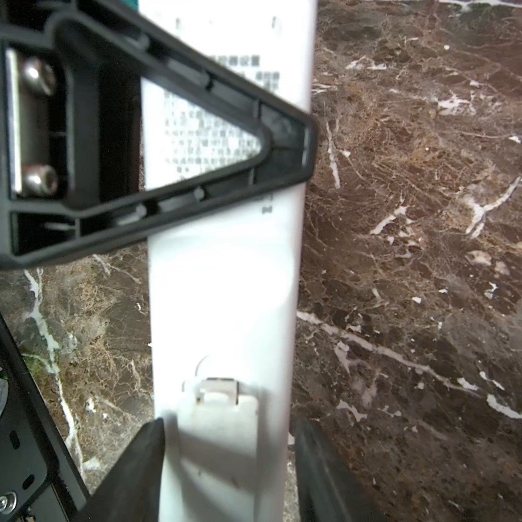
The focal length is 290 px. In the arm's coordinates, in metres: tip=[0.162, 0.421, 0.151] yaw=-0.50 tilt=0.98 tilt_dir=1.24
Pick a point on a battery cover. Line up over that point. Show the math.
Battery cover: at (219, 446)
Spot straight below the gripper: (224, 437)
Gap right in the image ≈ -0.002 m
Gap up in the image ≈ -0.002 m
Image right, in the arm's axes = (cos(yaw), sin(yaw)) = (cos(-0.50), sin(-0.50)) = (0.878, -0.479)
Image up, in the arm's axes = (-sin(yaw), cos(yaw)) = (0.479, 0.878)
Move = gap right × image right + gap up × image up = -0.002 × (0.878, -0.479) + (-0.002) × (0.479, 0.878) = (-0.003, -0.001) m
Target = tip + move = (0.162, 0.421) + (-0.003, -0.001) = (0.159, 0.420) m
Distance to move = √((-0.003)² + (-0.001)²) = 0.003 m
Lined up before moving (within 0.02 m)? 0.003 < 0.02, so yes
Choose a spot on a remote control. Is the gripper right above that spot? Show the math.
Remote control: at (225, 293)
Spot straight below the gripper: (224, 437)
Gap right in the image ≈ 0.006 m
Gap up in the image ≈ 0.036 m
Image right, in the arm's axes = (cos(yaw), sin(yaw)) = (cos(-0.50), sin(-0.50)) = (0.878, -0.479)
Image up, in the arm's axes = (-sin(yaw), cos(yaw)) = (0.479, 0.878)
Move = gap right × image right + gap up × image up = 0.006 × (0.878, -0.479) + 0.036 × (0.479, 0.878) = (0.023, 0.029) m
Target = tip + move = (0.162, 0.421) + (0.023, 0.029) = (0.185, 0.450) m
Distance to move = √(0.023² + 0.029²) = 0.037 m
Lined up (within 0.02 m)? 0.037 ≥ 0.02, so no
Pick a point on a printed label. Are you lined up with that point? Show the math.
Printed label: at (215, 126)
Spot straight below the gripper: (224, 437)
Gap right in the image ≈ 0.011 m, after correcting for the viewing angle (in raw pixels, the point is left of the landing spot)
Gap up in the image ≈ 0.070 m
Image right, in the arm's axes = (cos(yaw), sin(yaw)) = (cos(-0.50), sin(-0.50)) = (0.878, -0.479)
Image up, in the arm's axes = (-sin(yaw), cos(yaw)) = (0.479, 0.878)
Move = gap right × image right + gap up × image up = 0.011 × (0.878, -0.479) + 0.070 × (0.479, 0.878) = (0.043, 0.056) m
Target = tip + move = (0.162, 0.421) + (0.043, 0.056) = (0.205, 0.477) m
Distance to move = √(0.043² + 0.056²) = 0.071 m
Lined up (within 0.02 m)? 0.071 ≥ 0.02, so no
